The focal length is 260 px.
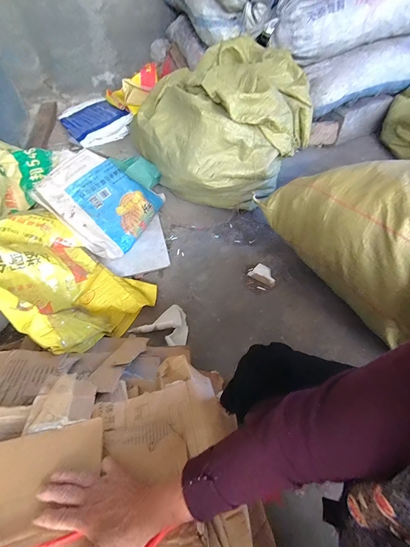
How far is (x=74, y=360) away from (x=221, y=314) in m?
0.489

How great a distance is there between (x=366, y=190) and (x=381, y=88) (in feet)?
3.810

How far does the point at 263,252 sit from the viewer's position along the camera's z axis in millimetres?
1110

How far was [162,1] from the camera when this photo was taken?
171.0cm

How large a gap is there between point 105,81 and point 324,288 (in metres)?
2.134

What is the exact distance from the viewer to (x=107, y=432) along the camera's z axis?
45.9 cm

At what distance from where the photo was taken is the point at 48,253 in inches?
36.52

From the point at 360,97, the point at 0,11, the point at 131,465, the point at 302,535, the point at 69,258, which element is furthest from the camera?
the point at 0,11

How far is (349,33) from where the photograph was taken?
122.1 cm

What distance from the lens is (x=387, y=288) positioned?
26.23 inches

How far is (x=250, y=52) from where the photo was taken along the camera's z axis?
1.285 meters

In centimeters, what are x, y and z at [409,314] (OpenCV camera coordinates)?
(51.0, 10.3, 65.5)

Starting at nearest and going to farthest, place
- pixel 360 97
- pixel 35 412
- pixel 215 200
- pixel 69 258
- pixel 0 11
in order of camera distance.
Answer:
pixel 35 412
pixel 69 258
pixel 215 200
pixel 360 97
pixel 0 11

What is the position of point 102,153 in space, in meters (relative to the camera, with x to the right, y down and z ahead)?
(-0.637, -0.741, 1.630)

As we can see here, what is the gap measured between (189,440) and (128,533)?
0.152m

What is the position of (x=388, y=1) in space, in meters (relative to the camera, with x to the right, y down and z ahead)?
(0.833, -1.237, 1.196)

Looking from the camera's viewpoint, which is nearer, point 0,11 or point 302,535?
point 302,535

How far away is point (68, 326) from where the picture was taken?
0.756 metres

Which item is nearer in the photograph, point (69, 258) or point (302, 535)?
point (302, 535)

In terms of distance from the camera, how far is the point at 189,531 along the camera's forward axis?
1.182 ft

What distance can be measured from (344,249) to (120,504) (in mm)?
723

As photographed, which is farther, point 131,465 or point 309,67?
point 309,67

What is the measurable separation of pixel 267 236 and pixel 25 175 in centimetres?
112.7
